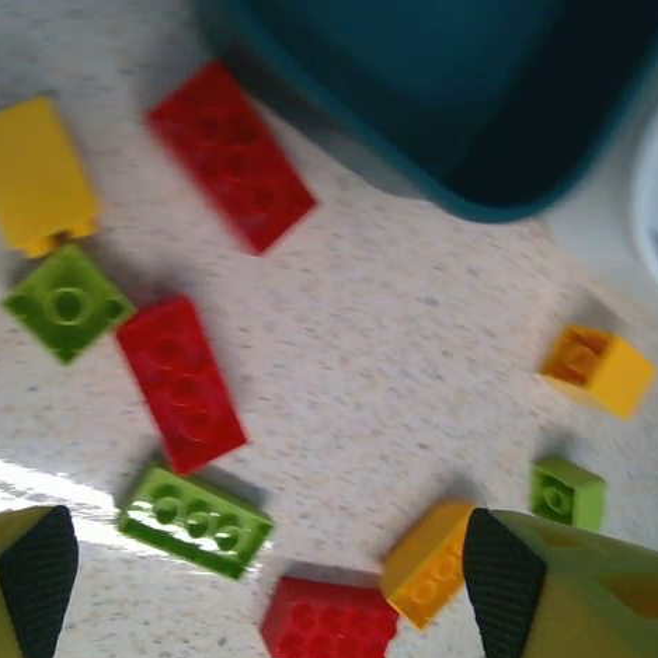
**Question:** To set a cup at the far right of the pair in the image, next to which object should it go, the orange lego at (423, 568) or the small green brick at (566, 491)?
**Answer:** the small green brick

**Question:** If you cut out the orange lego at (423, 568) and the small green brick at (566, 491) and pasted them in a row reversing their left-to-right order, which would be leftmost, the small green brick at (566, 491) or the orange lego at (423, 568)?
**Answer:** the small green brick

